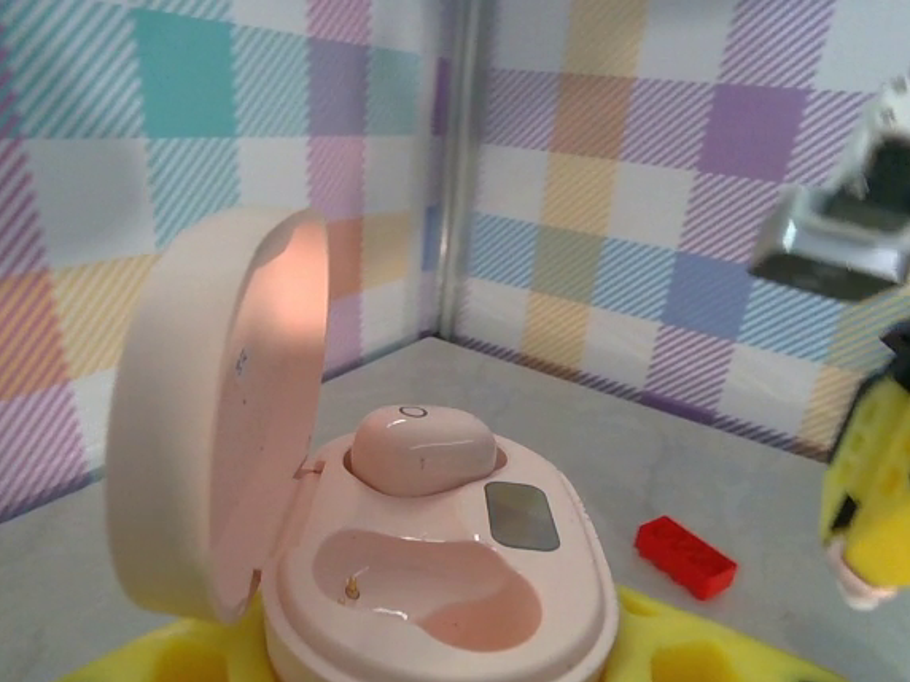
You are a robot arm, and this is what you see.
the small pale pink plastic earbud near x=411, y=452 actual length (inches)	0.8
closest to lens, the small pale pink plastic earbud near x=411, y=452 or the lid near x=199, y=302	lid
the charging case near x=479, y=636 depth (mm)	65
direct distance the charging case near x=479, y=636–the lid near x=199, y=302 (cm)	4.3
